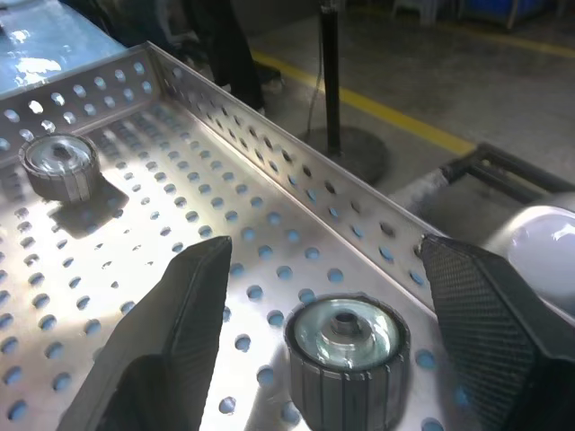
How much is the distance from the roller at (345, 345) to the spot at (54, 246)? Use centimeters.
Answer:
15.9
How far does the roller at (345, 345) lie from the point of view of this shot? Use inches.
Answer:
3.7
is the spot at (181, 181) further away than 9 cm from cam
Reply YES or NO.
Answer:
YES
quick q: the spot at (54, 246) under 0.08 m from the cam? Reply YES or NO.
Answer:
NO
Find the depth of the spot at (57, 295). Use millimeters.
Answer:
156
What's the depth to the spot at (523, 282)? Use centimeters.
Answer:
7.2
